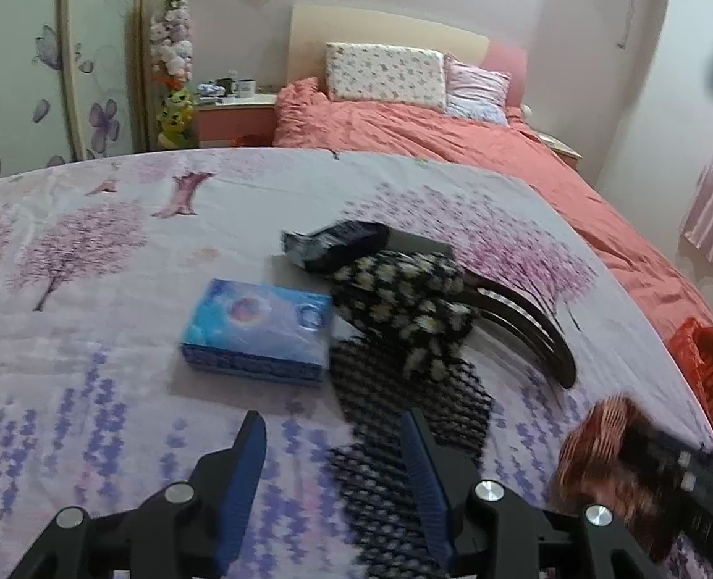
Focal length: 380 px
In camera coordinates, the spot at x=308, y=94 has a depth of 166.4 centimeters.
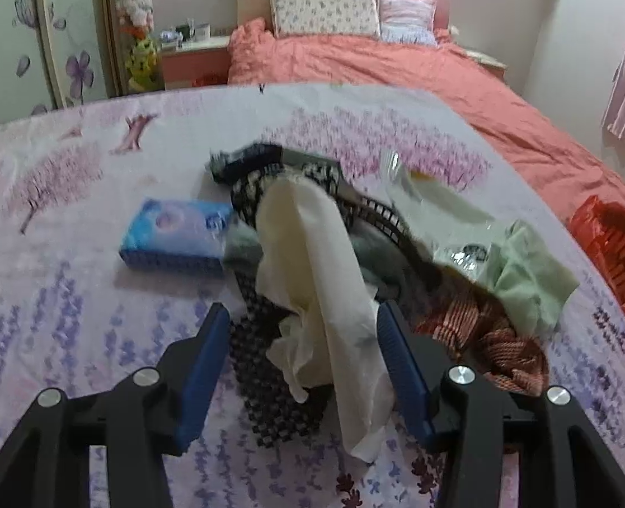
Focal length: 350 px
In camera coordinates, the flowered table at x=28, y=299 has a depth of 17.8 centimeters.
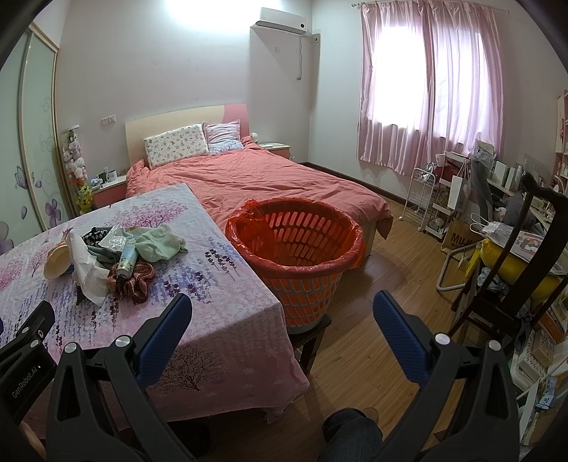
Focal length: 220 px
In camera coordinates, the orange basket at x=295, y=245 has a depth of 60.4 centimeters.
